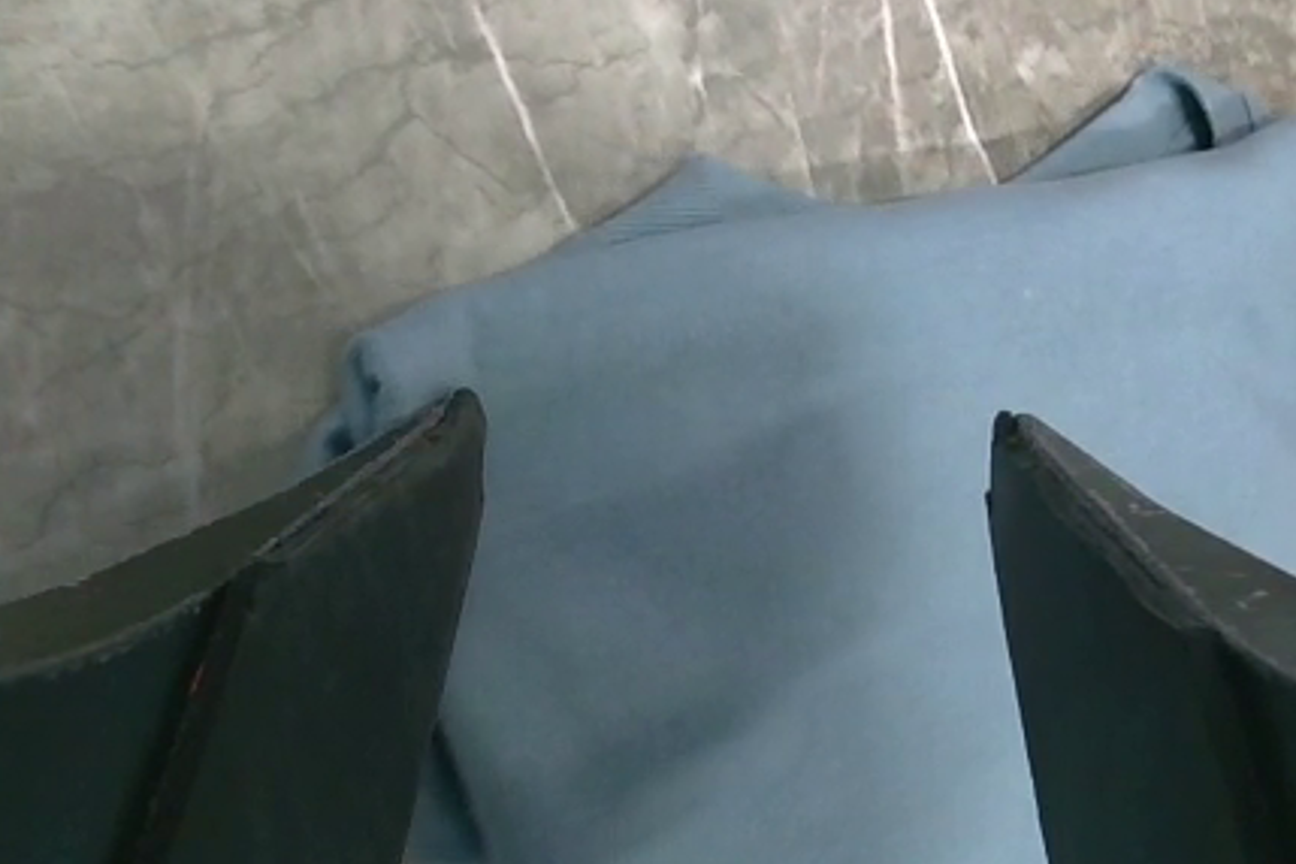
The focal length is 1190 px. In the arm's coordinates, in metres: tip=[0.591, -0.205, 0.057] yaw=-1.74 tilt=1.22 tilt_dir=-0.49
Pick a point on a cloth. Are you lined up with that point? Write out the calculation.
Cloth: pixel (732, 735)
Where the gripper would land if lowered straight down: (628, 443)
Offset right in the image ≈ 0.019 m
Offset up in the image ≈ -0.040 m
Image right, in the arm's axes = (cos(yaw), sin(yaw)) = (cos(-1.74), sin(-1.74)) = (-0.168, -0.986)
Image up, in the arm's axes = (-sin(yaw), cos(yaw)) = (0.986, -0.168)
Move = offset right * image right + offset up * image up = 0.019 * (-0.168, -0.986) + (-0.040) * (0.986, -0.168) = (-0.043, -0.012) m
Goal = tip + move = (0.591, -0.205) + (-0.043, -0.012) = (0.548, -0.217) m
Distance to move = sqrt((-0.043)^2 + (-0.012)^2) = 0.045 m
Lined up (within 0.02 m)? 0.045 >= 0.02, so no
